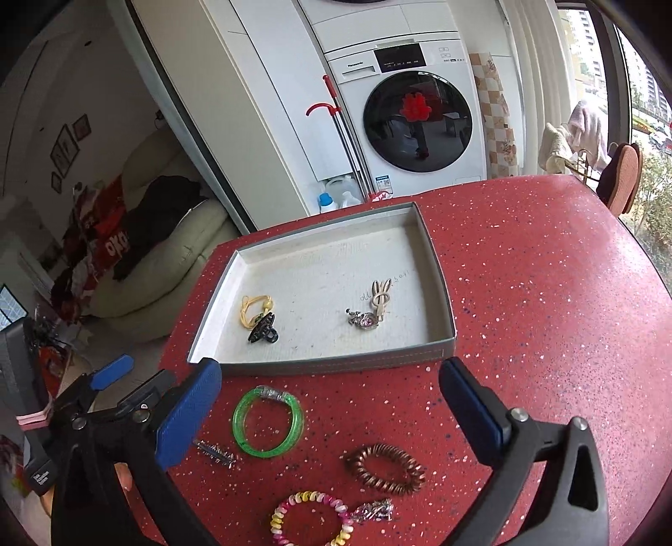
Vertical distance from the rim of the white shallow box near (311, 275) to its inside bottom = 32 mm
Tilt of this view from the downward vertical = 49°
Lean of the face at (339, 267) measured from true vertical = 88°
